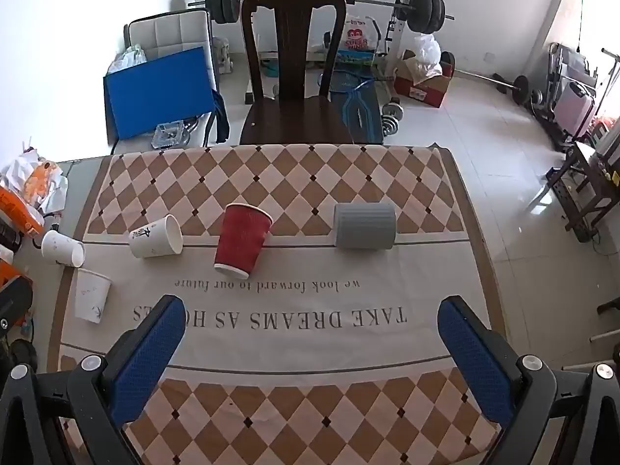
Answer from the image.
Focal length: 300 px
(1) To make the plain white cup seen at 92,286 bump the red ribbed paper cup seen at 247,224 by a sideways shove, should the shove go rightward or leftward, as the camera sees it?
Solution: rightward
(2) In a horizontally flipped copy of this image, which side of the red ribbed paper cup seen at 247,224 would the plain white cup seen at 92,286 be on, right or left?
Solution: right
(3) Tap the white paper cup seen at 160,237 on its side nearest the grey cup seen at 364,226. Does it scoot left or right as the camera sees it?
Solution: left
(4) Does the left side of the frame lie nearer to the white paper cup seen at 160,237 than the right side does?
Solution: yes
